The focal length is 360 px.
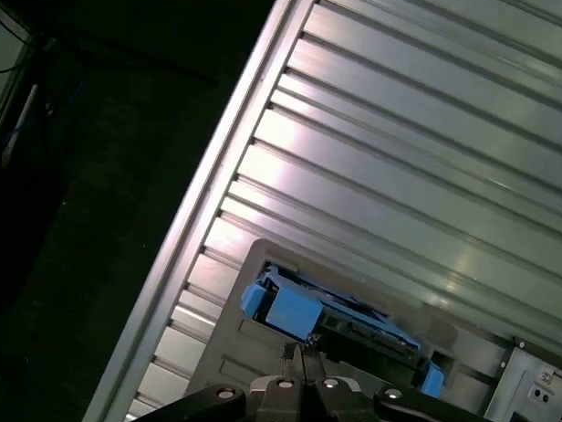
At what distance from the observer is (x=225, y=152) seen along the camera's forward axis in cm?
36.7

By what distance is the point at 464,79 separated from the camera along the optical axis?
0.362 meters

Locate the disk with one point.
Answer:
(329,313)

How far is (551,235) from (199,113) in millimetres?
1040

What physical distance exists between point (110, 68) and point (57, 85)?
0.178 meters

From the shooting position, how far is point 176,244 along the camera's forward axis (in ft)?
1.175

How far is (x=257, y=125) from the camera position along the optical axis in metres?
0.366

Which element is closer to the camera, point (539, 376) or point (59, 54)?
point (539, 376)

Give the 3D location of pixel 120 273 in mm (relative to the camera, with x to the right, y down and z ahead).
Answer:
(-520, 203, 1162)

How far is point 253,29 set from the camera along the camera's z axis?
1192 mm

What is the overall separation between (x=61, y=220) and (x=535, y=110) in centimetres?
127.8

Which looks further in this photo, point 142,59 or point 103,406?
point 142,59

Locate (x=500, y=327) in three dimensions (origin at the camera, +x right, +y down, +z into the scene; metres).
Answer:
(0.217, 0.115, 0.353)

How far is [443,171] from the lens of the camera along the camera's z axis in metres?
0.359

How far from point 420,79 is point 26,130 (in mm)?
1067

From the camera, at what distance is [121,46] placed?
40.61 inches

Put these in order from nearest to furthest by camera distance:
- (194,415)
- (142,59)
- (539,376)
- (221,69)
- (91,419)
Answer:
(194,415) < (539,376) < (91,419) < (142,59) < (221,69)

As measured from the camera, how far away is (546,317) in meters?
0.353
